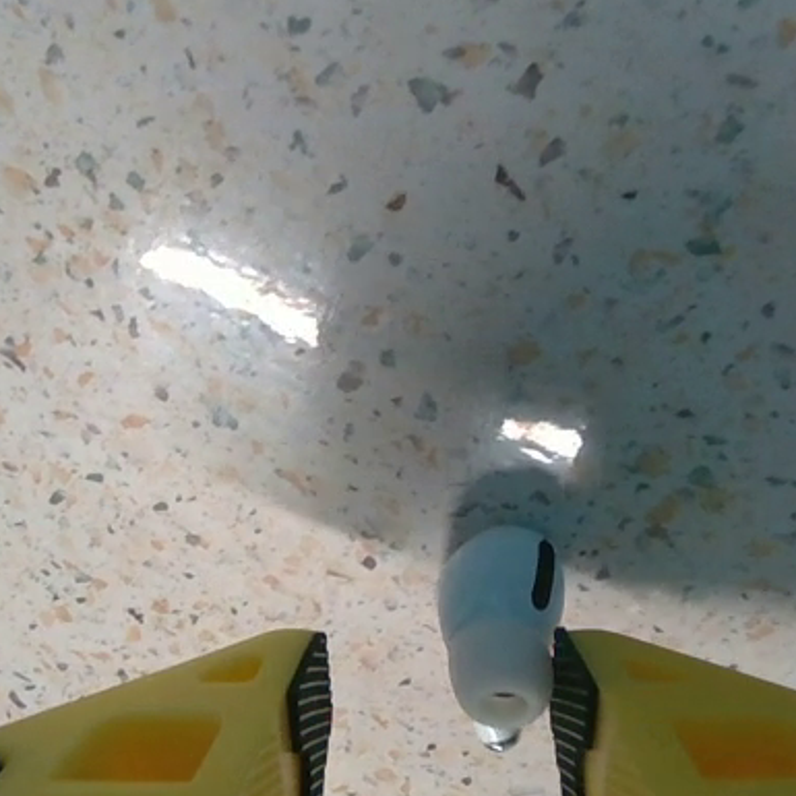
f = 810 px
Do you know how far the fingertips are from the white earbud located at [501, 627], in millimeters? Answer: 9 millimeters in a straight line.
